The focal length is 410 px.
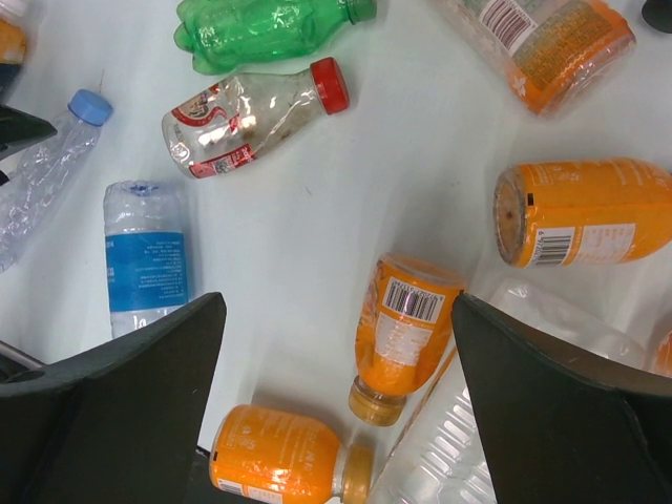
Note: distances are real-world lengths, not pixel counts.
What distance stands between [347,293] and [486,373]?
0.222 meters

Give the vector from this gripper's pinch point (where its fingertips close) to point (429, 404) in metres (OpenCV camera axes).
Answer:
(0.054, 0.072, 0.092)

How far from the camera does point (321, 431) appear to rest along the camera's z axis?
31.1 centimetres

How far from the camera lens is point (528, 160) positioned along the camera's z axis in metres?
0.288

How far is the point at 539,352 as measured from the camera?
0.292 ft

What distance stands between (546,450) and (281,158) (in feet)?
1.025

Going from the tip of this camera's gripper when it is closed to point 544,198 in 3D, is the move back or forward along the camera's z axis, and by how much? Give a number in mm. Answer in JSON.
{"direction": "forward", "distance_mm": 68}

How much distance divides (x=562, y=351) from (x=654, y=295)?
23.0 cm

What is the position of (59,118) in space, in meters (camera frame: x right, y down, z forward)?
(-0.308, -0.150, 0.444)

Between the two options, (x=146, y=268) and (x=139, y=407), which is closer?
(x=139, y=407)

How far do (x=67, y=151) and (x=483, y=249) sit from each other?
0.440 metres

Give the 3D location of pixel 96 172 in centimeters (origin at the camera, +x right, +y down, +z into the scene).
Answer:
(-25.8, -8.7, 42.8)

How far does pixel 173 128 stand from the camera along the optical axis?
320 mm

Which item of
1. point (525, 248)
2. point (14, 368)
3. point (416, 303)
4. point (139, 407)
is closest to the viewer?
point (139, 407)

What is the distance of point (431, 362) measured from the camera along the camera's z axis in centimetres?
26.7

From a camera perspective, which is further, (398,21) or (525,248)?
(398,21)

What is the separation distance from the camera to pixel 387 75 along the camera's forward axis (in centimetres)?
32.3

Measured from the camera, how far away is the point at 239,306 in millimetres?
368

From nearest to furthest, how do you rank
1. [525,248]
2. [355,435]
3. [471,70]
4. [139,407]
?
1. [139,407]
2. [525,248]
3. [471,70]
4. [355,435]

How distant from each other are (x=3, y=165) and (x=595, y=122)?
60.0 centimetres

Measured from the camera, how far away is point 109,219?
0.340 meters

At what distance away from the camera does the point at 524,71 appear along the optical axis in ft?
0.798

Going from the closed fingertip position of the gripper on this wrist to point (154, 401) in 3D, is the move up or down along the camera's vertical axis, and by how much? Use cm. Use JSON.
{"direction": "down", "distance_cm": 1.7}

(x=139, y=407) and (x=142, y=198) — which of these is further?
(x=142, y=198)

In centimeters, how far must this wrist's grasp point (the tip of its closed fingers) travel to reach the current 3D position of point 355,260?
18.2

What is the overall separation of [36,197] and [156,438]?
485 mm

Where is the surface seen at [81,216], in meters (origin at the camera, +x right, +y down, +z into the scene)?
(-0.278, -0.041, 0.436)
